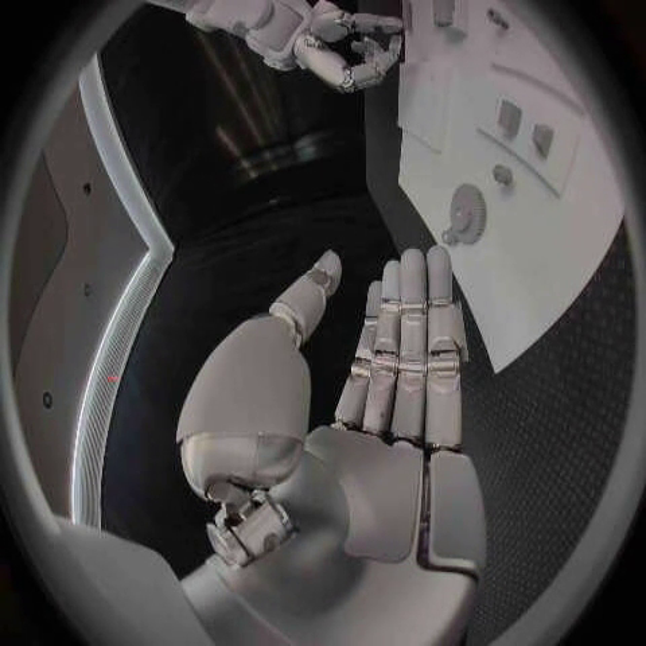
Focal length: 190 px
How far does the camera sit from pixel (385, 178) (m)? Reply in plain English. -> Close to 0.386m.
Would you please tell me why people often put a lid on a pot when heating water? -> A lid keeps heat and steam in, so the water boils faster.
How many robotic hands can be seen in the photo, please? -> Two robotic hands.
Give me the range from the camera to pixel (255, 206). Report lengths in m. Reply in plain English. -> Depth: 1.009m.
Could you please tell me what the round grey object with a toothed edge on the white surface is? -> A gear.
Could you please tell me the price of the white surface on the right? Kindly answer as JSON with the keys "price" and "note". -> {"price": null, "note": "The price can't be told from the photo."}
